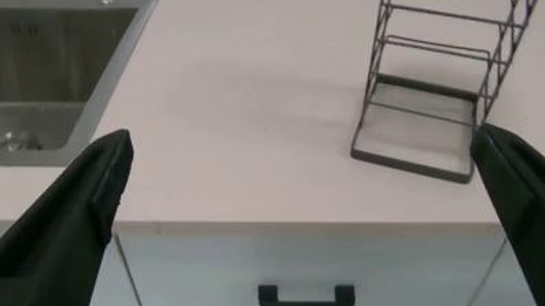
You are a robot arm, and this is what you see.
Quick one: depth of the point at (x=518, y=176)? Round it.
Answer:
approx. 0.11 meters
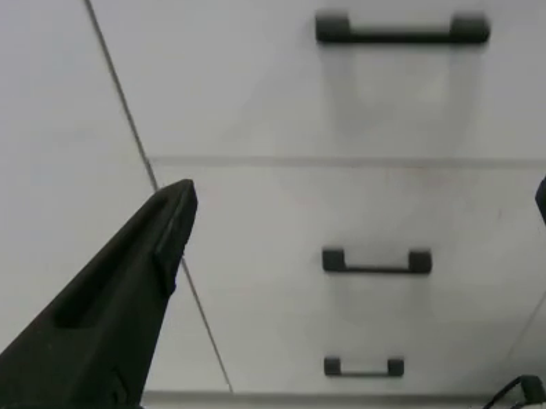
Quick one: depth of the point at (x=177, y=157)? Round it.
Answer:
approx. 0.38 meters
